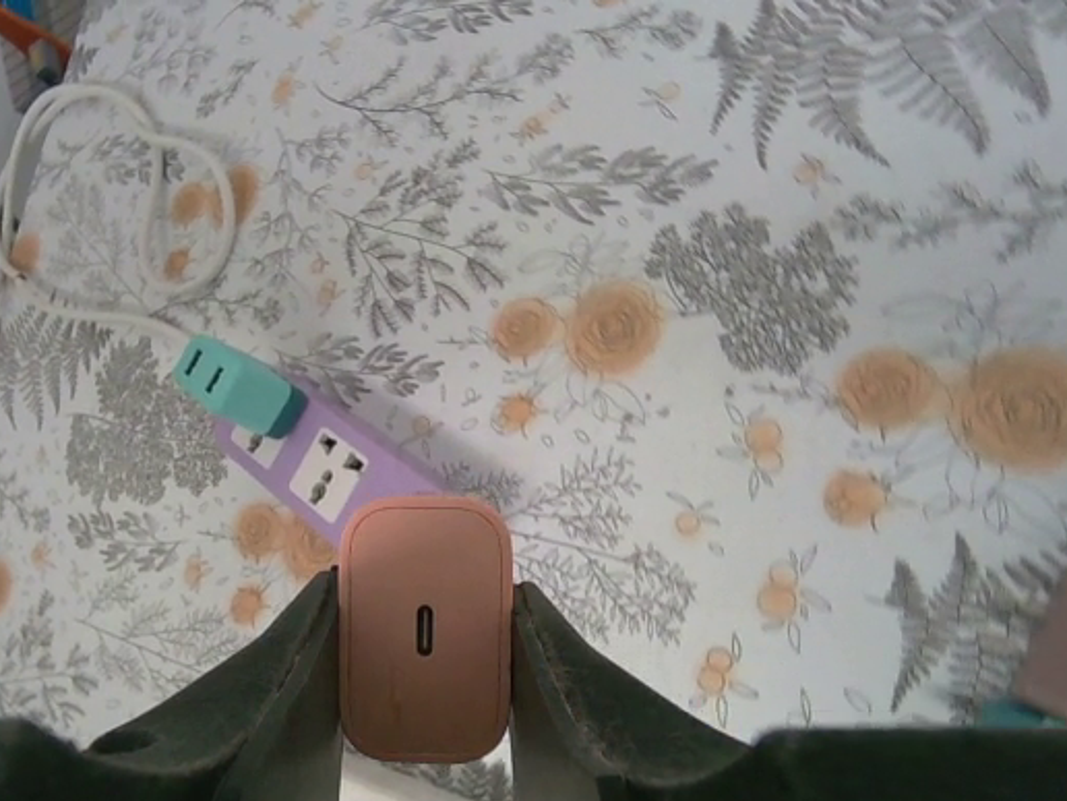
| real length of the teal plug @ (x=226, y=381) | 2 inches. |
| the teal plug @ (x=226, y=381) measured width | 1 inch. |
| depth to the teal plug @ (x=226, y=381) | 14 inches. |
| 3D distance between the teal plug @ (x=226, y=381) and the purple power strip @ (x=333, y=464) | 2 inches. |
